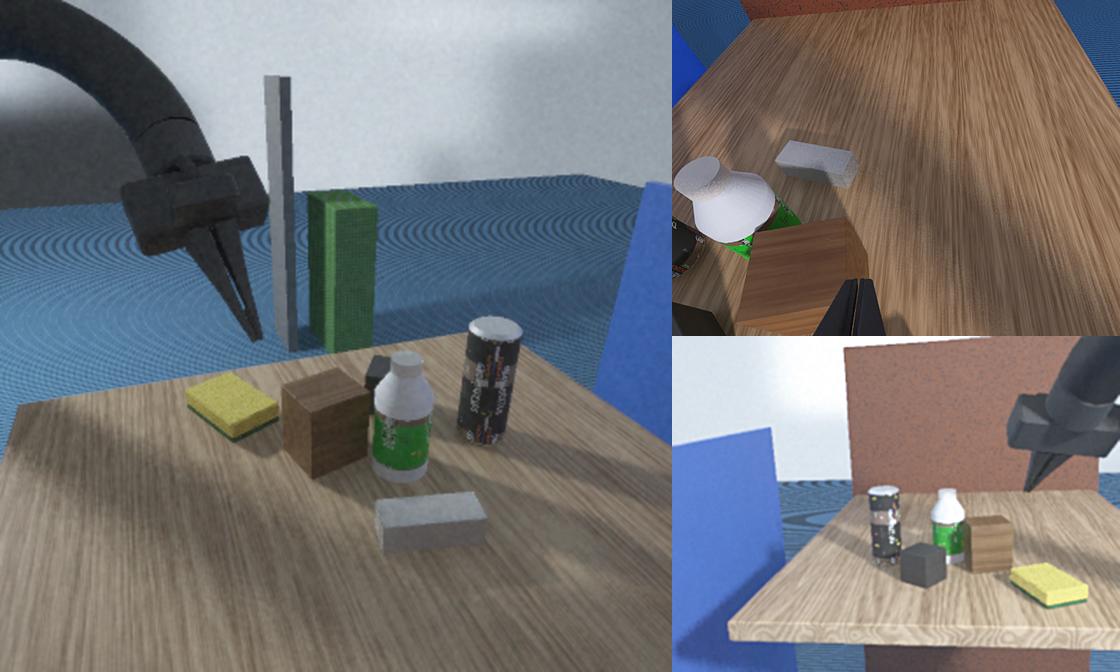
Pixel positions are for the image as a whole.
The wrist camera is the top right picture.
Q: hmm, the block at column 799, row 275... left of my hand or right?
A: left
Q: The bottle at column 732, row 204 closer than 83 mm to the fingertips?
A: no
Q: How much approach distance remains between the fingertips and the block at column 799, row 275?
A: 5.8 cm
